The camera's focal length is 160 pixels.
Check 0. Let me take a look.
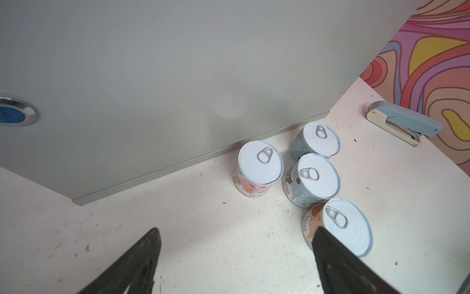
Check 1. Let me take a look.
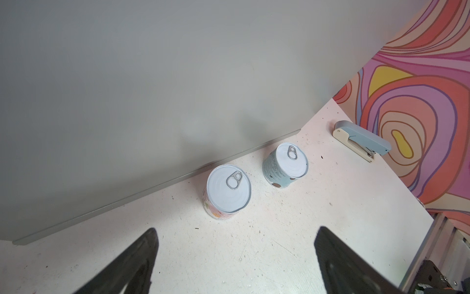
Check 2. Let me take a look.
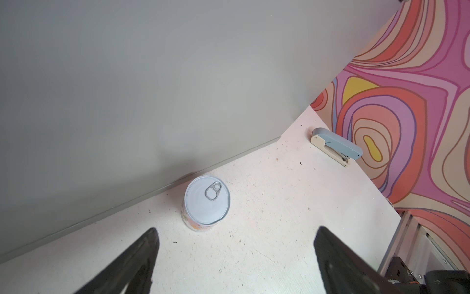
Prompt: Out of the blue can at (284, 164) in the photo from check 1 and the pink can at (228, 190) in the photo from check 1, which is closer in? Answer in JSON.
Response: {"value": "pink can"}

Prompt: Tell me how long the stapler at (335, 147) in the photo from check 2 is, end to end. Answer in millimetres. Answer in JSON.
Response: {"value_mm": 154}

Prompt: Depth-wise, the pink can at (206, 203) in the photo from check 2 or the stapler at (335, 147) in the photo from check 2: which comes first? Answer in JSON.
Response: {"value": "pink can"}

